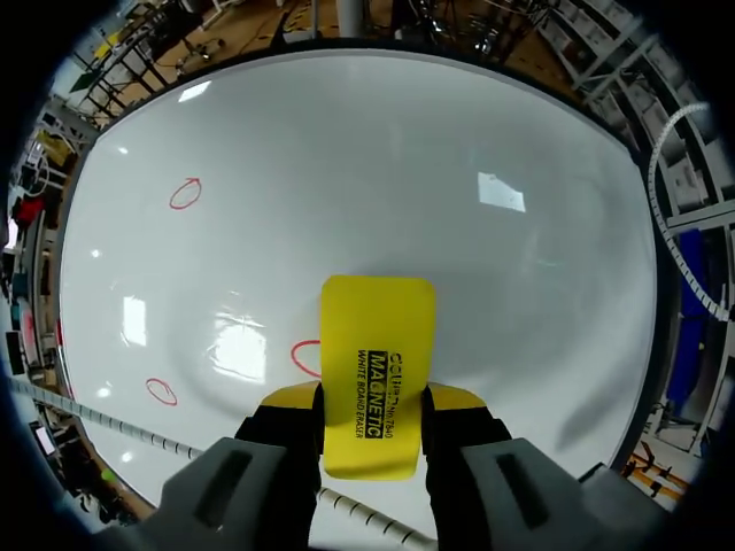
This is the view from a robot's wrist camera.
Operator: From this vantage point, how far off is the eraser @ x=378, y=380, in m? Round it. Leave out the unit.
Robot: 0.10
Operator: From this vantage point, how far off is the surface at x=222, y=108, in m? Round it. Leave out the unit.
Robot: 0.14
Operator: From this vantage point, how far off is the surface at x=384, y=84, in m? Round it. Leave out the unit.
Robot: 0.14
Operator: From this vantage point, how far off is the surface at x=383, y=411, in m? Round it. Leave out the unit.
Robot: 0.10
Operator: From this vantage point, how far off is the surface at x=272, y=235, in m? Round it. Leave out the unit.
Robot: 0.14
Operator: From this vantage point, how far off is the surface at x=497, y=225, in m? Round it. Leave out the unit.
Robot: 0.14
